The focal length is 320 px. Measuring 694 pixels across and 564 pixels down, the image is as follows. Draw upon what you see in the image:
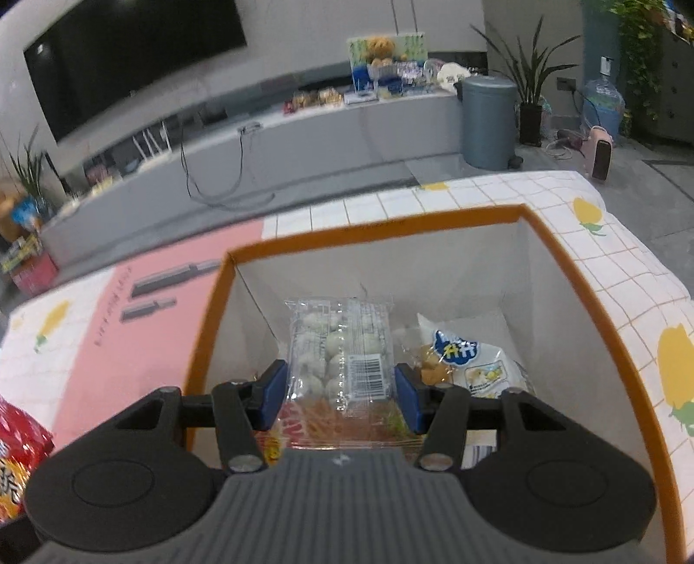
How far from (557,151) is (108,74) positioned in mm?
2303

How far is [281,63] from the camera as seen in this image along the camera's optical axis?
123.9 centimetres

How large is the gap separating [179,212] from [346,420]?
1601 mm

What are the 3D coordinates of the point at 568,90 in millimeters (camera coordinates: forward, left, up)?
(1344, -1392, 1247)

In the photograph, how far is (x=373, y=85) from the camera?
1.31 metres

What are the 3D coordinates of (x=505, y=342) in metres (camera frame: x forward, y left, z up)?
(0.241, -0.133, -0.041)

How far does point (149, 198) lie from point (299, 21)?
1.11m

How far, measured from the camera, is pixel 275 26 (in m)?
1.09

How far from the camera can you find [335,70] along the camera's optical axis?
131.3cm

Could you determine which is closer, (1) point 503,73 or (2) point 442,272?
(2) point 442,272

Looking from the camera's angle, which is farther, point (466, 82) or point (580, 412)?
point (466, 82)

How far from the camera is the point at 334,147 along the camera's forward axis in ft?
4.36

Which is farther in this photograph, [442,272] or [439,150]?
[439,150]

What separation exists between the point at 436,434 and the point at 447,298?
0.621 ft

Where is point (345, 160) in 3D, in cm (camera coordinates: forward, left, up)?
(138.3, -1.0, 59.3)

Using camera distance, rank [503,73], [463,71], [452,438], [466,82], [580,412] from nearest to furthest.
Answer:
[452,438] → [580,412] → [466,82] → [463,71] → [503,73]

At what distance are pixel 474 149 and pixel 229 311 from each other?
4.486 feet

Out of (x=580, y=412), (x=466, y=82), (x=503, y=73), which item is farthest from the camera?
(x=503, y=73)

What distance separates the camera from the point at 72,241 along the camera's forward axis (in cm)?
139.4

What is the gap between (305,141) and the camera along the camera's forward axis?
1295 millimetres

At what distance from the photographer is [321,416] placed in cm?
12.2

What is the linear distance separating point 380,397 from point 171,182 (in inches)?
61.19

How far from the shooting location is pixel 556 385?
0.17 meters
